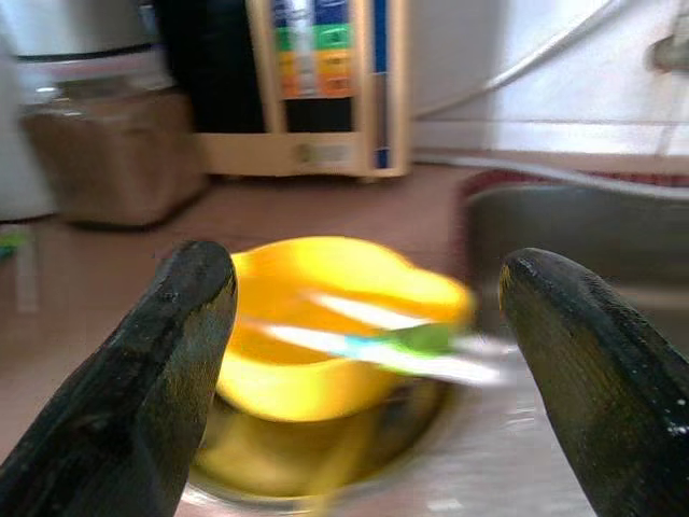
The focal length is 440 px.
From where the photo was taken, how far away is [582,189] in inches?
18.39

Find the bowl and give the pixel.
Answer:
(313,324)

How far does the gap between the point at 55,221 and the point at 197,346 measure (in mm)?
436

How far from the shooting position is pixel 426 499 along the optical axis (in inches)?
6.15

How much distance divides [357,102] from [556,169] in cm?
24.3

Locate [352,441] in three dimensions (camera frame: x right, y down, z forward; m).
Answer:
(0.002, 0.078, 0.182)

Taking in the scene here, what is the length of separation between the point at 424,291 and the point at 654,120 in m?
0.47

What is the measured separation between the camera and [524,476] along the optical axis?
0.532ft

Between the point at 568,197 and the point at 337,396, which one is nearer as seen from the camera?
the point at 337,396

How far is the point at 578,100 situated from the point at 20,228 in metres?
0.61

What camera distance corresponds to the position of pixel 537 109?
0.52 metres

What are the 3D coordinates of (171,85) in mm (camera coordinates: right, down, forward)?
(-162, -157, 393)

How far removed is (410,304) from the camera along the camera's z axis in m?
0.22

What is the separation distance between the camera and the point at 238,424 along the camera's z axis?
0.19m

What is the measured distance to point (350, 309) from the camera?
8.74 inches

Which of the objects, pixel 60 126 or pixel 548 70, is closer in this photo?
pixel 60 126

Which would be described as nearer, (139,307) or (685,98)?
(139,307)

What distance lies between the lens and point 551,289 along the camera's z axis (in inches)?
3.28
